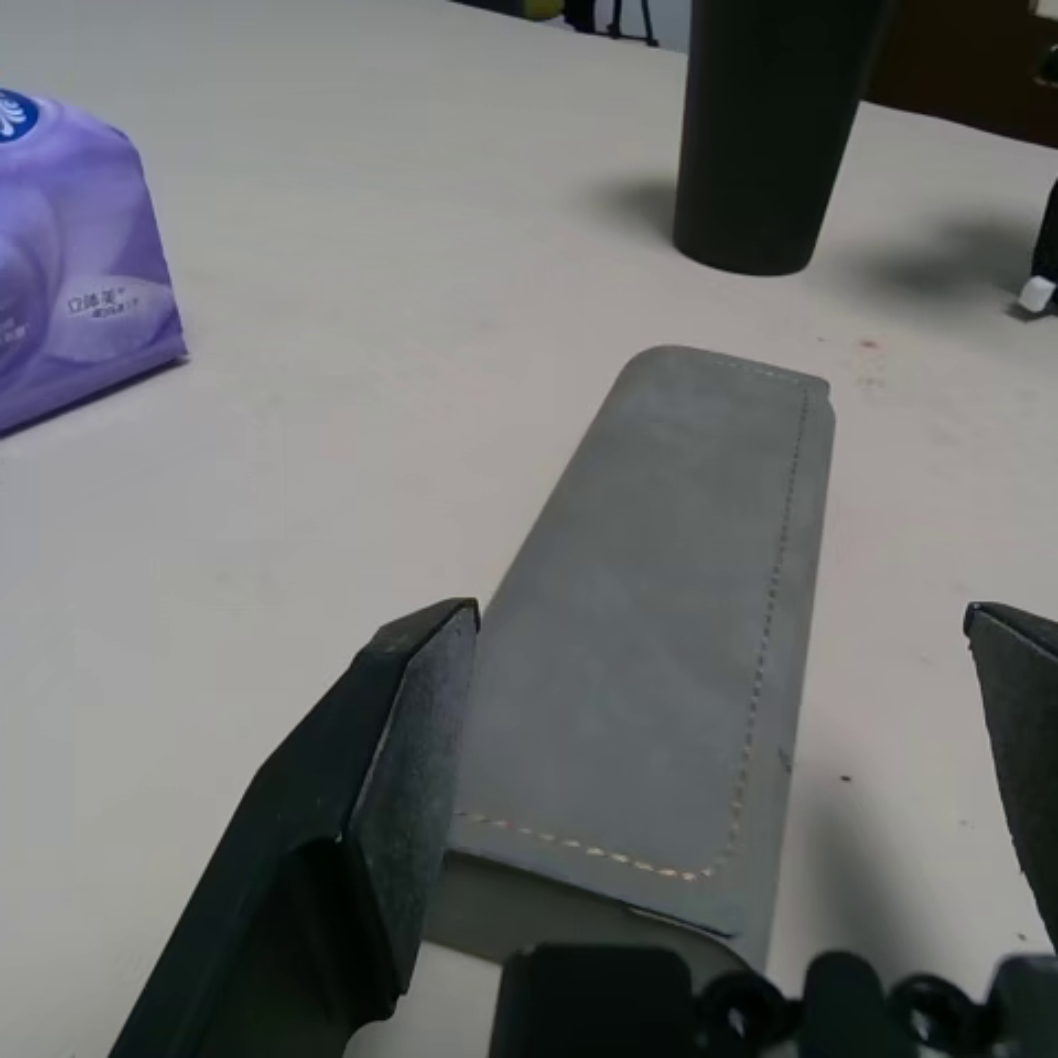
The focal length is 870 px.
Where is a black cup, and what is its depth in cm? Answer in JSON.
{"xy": [779, 67], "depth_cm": 29.6}
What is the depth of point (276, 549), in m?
0.189
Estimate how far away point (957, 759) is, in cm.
16.6
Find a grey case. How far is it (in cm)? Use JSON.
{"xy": [646, 627], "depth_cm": 14.8}
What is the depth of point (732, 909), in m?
0.114
